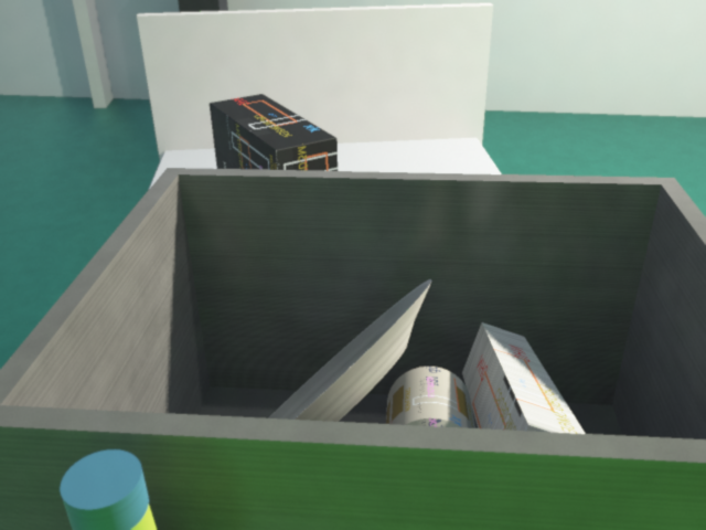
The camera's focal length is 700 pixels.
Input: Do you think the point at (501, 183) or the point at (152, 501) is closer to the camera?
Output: The point at (152, 501)
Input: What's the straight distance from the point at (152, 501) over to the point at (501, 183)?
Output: 13.5in
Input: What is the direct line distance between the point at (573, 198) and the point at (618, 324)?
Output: 5.0in
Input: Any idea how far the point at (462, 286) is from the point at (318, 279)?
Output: 4.8in
